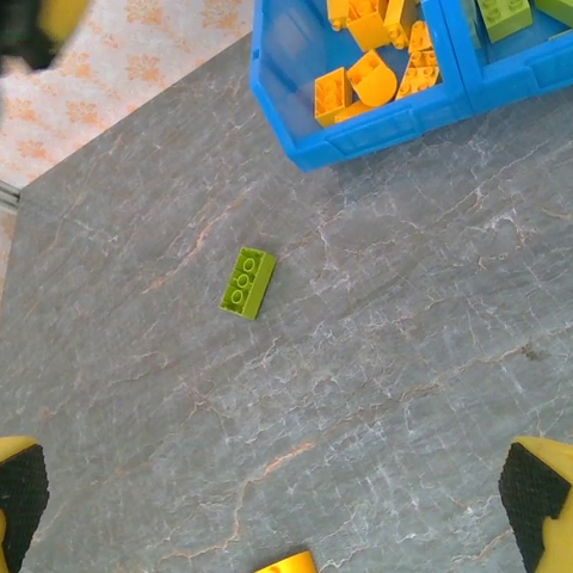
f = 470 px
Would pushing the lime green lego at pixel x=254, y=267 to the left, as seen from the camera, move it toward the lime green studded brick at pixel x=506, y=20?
No.
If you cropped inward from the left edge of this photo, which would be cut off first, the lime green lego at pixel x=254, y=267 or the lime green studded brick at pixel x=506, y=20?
The lime green lego.
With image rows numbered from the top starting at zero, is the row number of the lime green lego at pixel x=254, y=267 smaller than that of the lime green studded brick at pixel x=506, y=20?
No.
